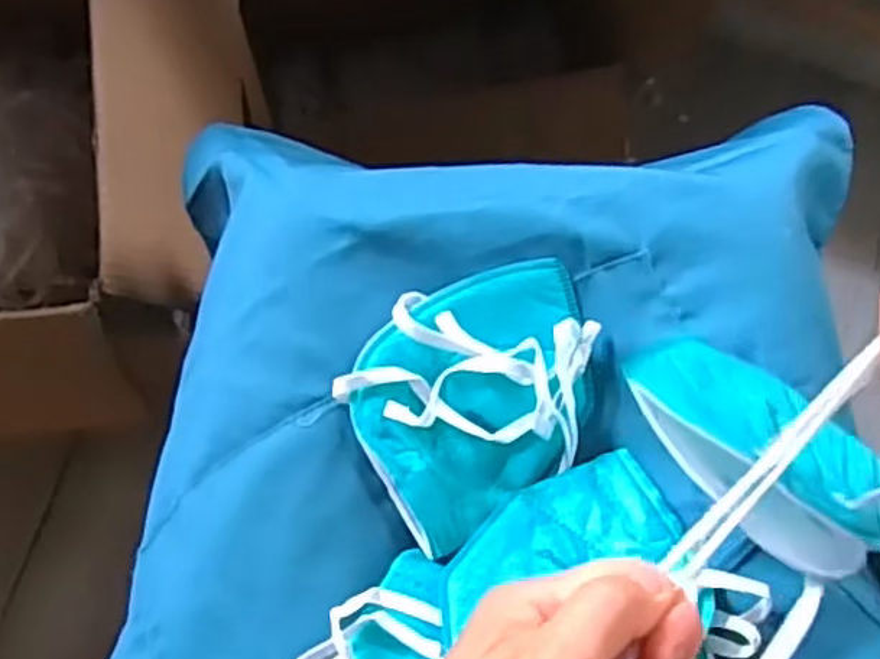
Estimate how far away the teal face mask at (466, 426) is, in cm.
43.5
